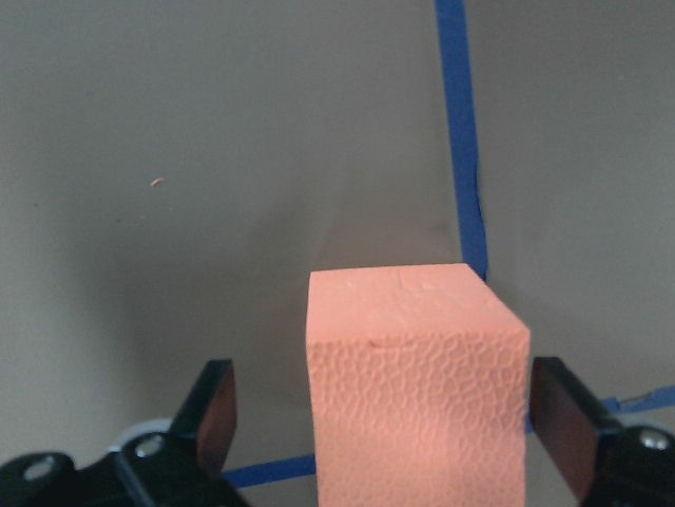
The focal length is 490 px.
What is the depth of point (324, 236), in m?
0.185
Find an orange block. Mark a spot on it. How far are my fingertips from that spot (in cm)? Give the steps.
Where the fingertips would meet: at (381, 371), depth ≈ 15.9 cm
Orange block: at (418, 353), depth ≈ 13.0 cm
Ahead = object depth - fingertip depth = 13.0 - 15.9 = -2.9 cm
Right of the fingertips ≈ 0.8 cm
Down from the fingertips ≈ -1.2 cm
Straight-line distance = √(ahead² + right² + down²) = √((-2.9)² + 0.8² + (-1.2)²) = 3.2 cm
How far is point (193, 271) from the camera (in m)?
0.186
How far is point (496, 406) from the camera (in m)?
0.134
